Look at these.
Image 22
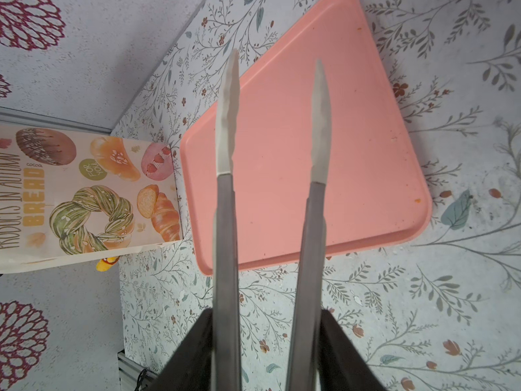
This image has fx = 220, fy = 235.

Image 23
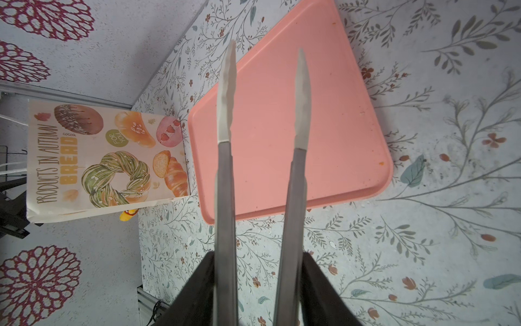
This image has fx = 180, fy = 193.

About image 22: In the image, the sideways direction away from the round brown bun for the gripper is right.
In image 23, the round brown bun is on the left.
